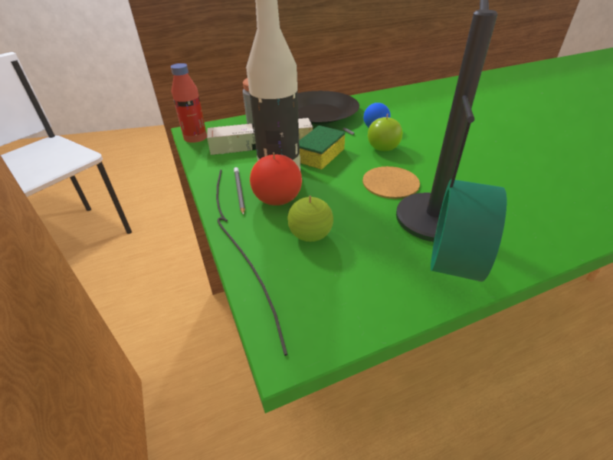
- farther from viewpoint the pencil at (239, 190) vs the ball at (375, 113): The ball
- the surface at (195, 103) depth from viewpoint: 28.7 inches
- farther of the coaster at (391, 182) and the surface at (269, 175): The coaster at (391, 182)
